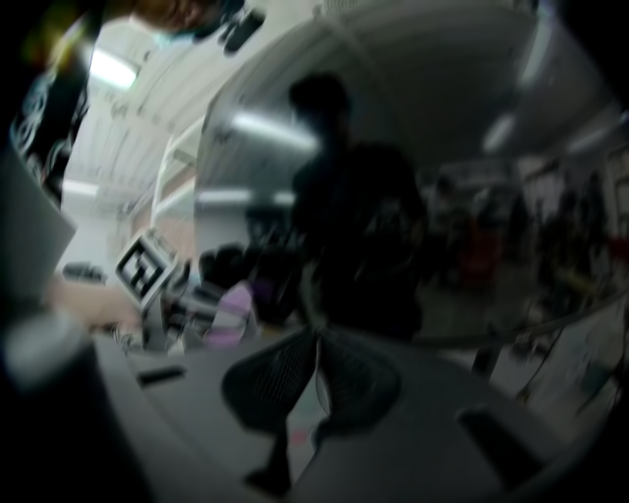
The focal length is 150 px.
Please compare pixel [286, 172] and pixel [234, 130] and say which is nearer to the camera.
pixel [286, 172]
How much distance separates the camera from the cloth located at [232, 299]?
about 19.9 cm
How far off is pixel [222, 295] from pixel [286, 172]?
about 22.6 cm
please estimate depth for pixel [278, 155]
about 18.3 cm
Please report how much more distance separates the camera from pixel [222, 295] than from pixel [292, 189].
about 4.9 cm
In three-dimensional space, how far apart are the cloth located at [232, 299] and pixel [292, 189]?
about 18.2 cm
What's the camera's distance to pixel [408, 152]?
about 11.3 cm
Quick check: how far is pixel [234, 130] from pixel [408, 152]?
about 32.2 cm
